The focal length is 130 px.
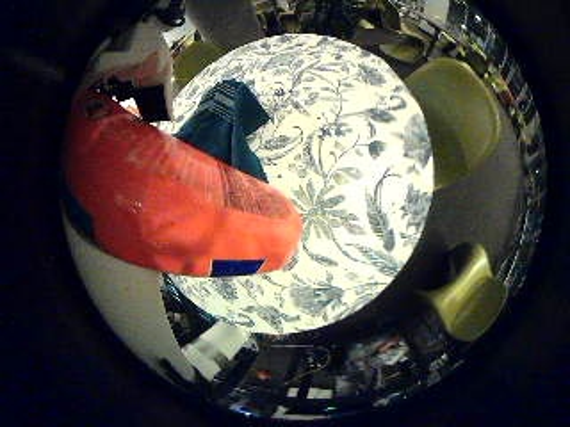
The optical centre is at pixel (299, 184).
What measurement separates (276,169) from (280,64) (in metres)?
0.310

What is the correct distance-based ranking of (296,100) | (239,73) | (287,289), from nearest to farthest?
(287,289) < (296,100) < (239,73)

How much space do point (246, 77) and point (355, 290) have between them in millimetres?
554

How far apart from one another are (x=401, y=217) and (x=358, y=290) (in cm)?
13.9

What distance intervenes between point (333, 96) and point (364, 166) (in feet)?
0.517

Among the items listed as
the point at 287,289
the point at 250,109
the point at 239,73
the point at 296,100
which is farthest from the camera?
the point at 239,73

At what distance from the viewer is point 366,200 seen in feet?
0.650

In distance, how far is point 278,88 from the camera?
0.277m

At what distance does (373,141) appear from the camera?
215mm

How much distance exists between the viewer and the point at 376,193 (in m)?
0.197

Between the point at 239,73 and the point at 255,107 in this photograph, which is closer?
the point at 255,107

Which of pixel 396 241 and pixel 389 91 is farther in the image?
pixel 389 91

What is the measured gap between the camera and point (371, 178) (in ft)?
0.668

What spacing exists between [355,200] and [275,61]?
426 mm

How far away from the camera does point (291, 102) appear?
0.854 feet

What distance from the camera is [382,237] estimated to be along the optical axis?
0.181 metres

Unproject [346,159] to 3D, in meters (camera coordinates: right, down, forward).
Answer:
(0.071, -0.032, 0.217)

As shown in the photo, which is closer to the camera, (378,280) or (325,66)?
(378,280)

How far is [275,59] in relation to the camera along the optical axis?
311 millimetres

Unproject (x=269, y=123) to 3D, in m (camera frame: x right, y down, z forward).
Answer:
(-0.070, -0.112, 0.257)

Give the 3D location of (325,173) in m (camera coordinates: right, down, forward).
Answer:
(0.034, -0.008, 0.218)

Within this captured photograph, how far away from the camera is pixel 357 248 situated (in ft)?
0.607

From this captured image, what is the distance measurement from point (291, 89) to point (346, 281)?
1.284ft
